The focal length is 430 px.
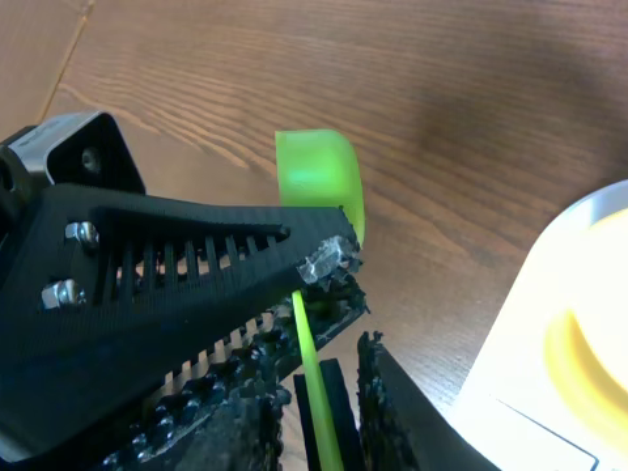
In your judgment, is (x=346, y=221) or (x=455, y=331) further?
(x=455, y=331)

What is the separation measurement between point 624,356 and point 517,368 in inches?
2.12

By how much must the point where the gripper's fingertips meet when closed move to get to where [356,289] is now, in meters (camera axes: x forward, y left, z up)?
(0.016, -0.014, 0.020)

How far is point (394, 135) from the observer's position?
1.128ft

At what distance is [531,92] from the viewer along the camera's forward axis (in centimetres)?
29.8

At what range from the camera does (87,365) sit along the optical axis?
6.8 cm

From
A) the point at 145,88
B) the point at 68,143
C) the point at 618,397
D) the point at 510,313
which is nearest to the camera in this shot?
the point at 68,143

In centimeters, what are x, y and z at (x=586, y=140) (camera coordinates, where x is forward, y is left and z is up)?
(27.5, -17.5, 6.1)

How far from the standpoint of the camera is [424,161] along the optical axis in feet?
1.072

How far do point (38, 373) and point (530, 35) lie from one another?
13.93 inches

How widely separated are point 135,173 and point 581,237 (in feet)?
0.751

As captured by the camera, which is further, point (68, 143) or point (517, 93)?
point (517, 93)

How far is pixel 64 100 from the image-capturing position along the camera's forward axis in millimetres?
627

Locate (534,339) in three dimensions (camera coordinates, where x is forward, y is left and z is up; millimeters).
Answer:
(246, -126, -60)

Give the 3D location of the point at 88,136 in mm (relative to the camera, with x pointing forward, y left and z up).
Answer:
(142, 77, 34)

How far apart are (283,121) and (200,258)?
0.323m

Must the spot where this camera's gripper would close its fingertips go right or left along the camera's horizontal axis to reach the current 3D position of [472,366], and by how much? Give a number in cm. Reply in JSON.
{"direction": "right", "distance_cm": 10.0}

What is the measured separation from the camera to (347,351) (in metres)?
0.326

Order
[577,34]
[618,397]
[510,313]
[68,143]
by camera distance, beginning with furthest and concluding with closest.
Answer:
[577,34]
[510,313]
[618,397]
[68,143]

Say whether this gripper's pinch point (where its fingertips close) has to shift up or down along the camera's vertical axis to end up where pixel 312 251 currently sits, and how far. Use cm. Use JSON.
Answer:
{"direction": "up", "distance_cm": 3.1}

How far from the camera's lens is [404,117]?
34.3 centimetres

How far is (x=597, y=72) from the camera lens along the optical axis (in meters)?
0.280

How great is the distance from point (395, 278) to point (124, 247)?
0.243 meters

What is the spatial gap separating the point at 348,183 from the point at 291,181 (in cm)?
1.5

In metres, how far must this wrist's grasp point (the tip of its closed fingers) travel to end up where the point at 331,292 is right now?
0.025

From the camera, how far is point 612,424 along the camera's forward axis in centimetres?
20.7

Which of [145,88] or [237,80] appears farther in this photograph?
[145,88]
